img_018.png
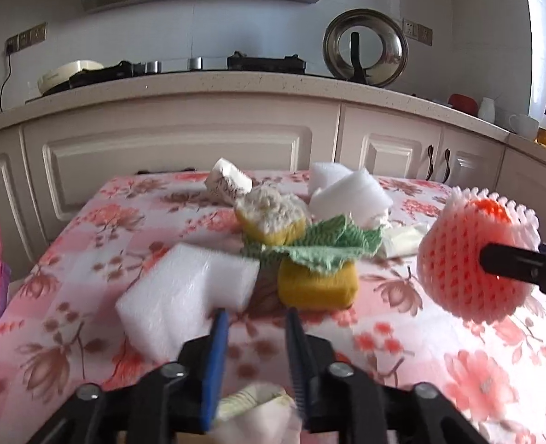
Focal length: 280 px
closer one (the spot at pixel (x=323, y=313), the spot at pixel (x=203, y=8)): spot at pixel (x=323, y=313)
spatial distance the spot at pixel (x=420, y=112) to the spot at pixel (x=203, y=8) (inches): 34.2
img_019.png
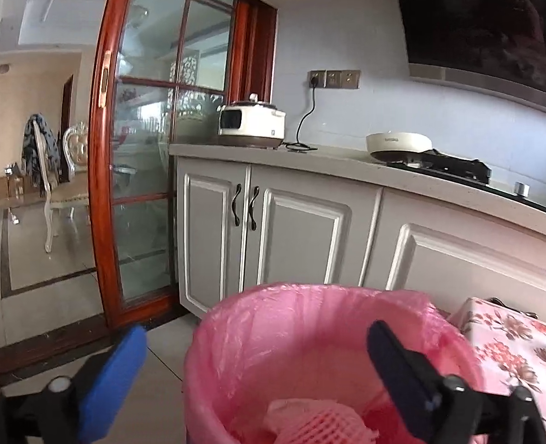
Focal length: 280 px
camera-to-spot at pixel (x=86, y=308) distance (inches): 47.7
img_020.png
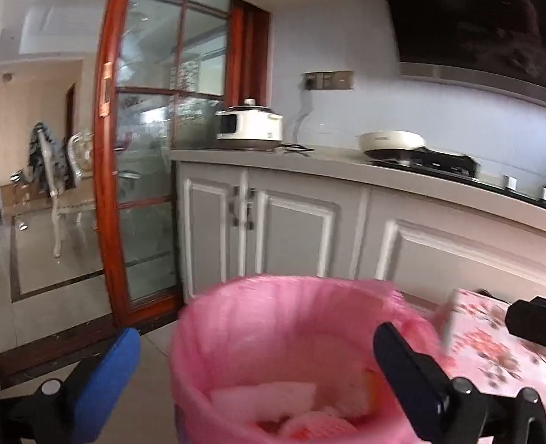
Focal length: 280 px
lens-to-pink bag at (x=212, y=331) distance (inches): 11.1
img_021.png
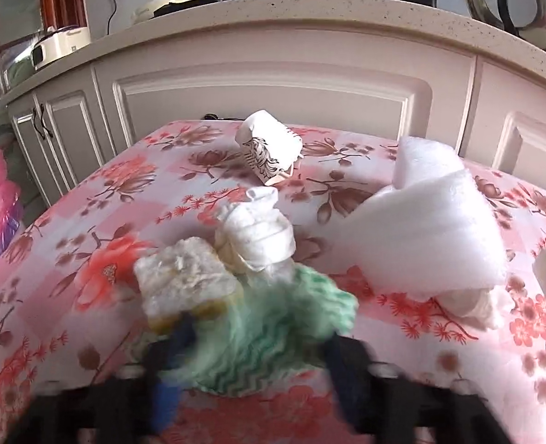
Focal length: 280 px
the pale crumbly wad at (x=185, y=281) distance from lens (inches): 5.2
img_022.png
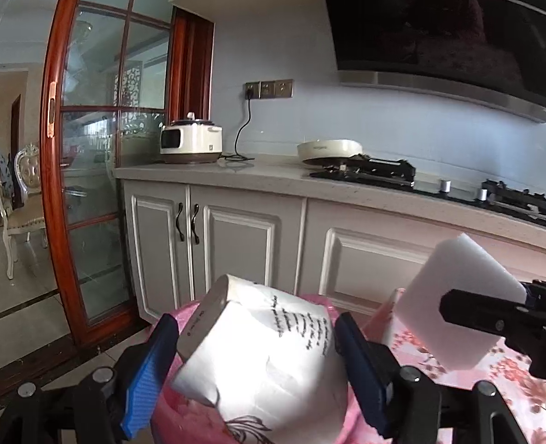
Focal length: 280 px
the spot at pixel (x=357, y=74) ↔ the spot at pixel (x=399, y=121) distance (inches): 10.0
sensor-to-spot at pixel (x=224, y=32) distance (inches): 51.0
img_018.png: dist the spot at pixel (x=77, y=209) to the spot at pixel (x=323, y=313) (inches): 24.6
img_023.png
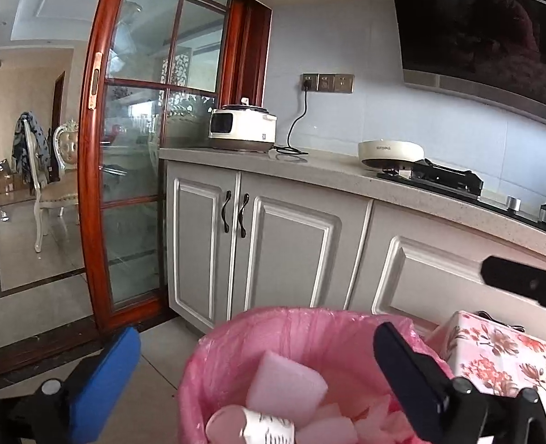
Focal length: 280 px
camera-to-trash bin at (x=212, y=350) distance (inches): 9.0
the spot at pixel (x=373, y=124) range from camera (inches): 42.8
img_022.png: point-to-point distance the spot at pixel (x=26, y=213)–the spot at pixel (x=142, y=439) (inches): 83.7
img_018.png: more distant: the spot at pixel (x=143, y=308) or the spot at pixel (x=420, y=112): spot at pixel (x=420, y=112)
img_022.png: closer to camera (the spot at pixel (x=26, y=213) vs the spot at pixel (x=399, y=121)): spot at pixel (x=399, y=121)
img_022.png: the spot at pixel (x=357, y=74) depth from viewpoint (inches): 38.4
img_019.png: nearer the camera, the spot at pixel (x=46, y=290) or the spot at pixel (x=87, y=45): spot at pixel (x=46, y=290)
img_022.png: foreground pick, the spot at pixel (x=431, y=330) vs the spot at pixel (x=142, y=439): spot at pixel (x=431, y=330)
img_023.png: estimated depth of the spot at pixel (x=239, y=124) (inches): 40.7
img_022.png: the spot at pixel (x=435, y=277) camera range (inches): 5.5
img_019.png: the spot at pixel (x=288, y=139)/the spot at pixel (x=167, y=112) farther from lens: spot at pixel (x=288, y=139)
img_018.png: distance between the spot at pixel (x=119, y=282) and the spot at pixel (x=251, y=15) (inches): 42.5
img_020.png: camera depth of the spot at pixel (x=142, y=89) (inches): 40.5
